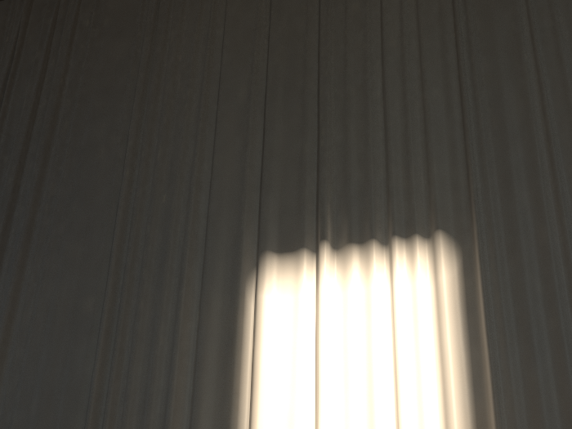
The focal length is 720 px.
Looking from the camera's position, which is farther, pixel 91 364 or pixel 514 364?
pixel 91 364

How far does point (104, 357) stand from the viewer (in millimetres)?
6620

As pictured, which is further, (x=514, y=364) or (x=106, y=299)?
(x=106, y=299)

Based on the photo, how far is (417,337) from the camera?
575 centimetres

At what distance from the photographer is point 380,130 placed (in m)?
7.00

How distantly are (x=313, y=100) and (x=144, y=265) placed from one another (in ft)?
7.71

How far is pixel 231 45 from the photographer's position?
320 inches

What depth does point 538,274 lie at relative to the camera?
5.73 meters

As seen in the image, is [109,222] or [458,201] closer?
[458,201]

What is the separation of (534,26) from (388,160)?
1885mm

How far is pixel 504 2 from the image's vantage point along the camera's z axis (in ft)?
23.8

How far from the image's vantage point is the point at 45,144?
825 cm

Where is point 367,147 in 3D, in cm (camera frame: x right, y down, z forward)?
(77, -62, 686)

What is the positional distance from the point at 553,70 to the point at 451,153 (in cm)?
121

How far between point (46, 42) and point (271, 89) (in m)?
3.21

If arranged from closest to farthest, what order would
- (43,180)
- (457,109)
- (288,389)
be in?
(288,389)
(457,109)
(43,180)

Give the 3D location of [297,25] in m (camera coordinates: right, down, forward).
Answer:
(0.14, -2.00, 7.99)

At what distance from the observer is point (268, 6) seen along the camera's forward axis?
27.2 feet

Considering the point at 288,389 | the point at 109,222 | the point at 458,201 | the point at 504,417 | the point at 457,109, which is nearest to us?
the point at 504,417

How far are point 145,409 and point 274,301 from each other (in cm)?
148

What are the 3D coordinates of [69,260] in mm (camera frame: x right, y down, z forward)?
(-2168, 469, 7336)

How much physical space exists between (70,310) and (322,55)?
3591 millimetres

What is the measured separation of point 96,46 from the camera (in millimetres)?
8866
